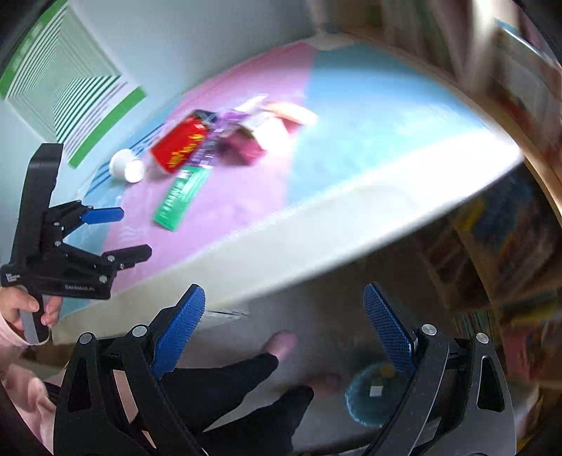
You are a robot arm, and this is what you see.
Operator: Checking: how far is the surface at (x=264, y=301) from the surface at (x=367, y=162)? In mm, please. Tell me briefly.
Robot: Measured point to point, the surface at (x=264, y=301) and the surface at (x=367, y=162) are 869mm apart.
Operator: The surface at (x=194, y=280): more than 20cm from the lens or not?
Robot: Yes.
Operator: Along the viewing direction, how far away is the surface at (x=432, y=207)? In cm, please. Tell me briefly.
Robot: The camera is separated from the surface at (x=432, y=207) by 18.9cm.
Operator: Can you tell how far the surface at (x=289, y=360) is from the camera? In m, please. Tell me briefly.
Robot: The surface at (x=289, y=360) sits 0.824m from the camera.
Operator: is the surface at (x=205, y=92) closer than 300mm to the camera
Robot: No.
